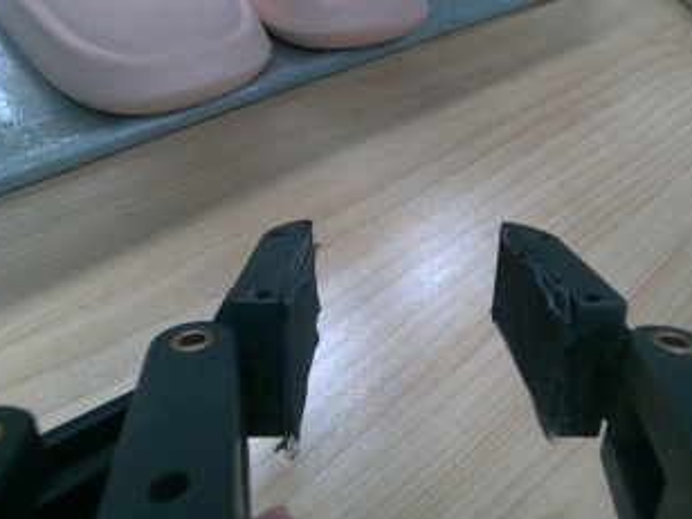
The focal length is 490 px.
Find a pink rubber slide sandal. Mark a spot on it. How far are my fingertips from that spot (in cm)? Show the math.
Where the fingertips would meet: at (396, 248), depth ≈ 10.8 cm
Pink rubber slide sandal: at (142, 57), depth ≈ 17.2 cm
Forward = object depth - fingertip depth = 17.2 - 10.8 = 6.4 cm
Right of the fingertips ≈ -8.8 cm
Down from the fingertips ≈ -7.1 cm
Straight-line distance = sqrt(forward^2 + right^2 + down^2) = sqrt(6.4^2 + (-8.8)^2 + (-7.1)^2) = 13.0 cm
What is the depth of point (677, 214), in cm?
23.8
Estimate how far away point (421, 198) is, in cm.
21.0
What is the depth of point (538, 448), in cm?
16.1
